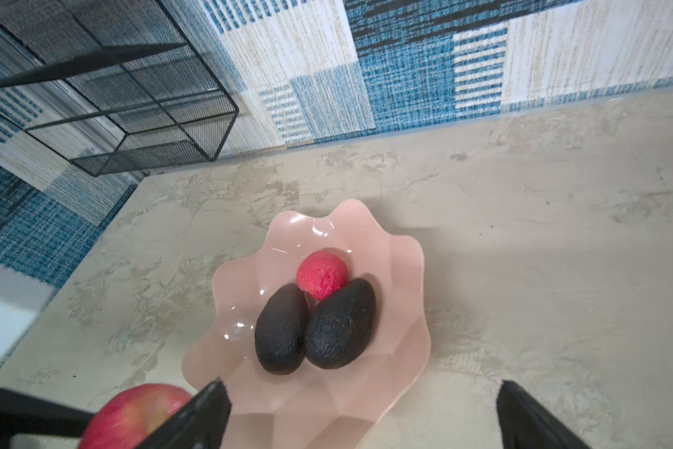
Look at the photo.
From the camera's view, the hand is located, with respect to the red fruit at 141,407, on the right.
The red fruit at 141,407 is placed, relative to the bowl at 305,416, to the left in this shot.
On the horizontal axis of the image, the gripper is positioned relative to the avocado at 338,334 on the right.
